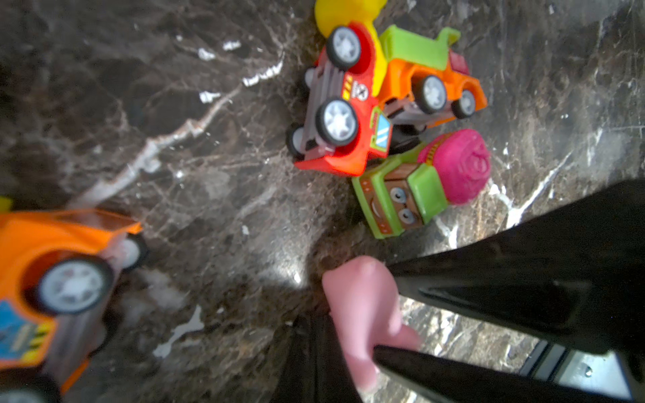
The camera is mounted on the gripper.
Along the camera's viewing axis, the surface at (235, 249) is 8.4 cm out.
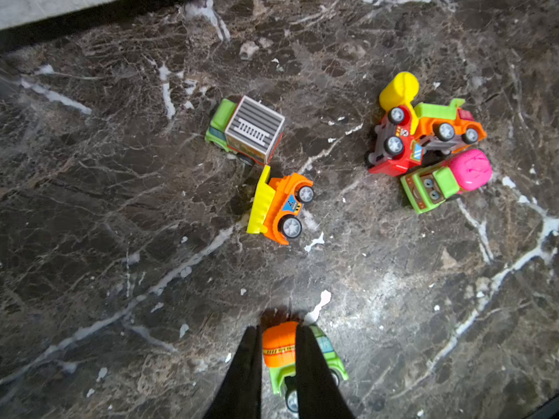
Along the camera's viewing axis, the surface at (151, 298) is 16.1 cm out.
